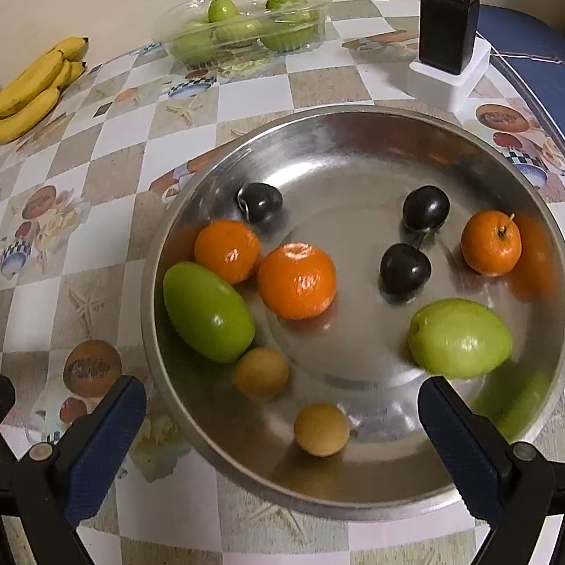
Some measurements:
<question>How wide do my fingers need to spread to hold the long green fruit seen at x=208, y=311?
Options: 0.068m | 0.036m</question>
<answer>0.036m</answer>
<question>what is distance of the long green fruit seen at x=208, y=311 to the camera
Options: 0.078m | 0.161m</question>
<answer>0.161m</answer>
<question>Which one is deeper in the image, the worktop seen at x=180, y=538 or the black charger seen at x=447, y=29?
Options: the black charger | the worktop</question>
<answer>the black charger</answer>
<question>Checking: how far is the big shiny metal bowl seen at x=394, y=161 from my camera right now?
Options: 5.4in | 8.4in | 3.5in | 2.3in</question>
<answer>8.4in</answer>
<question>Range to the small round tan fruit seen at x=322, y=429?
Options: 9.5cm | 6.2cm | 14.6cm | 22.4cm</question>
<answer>14.6cm</answer>
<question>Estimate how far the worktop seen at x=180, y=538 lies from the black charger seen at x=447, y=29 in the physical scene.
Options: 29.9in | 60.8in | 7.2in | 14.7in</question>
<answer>14.7in</answer>
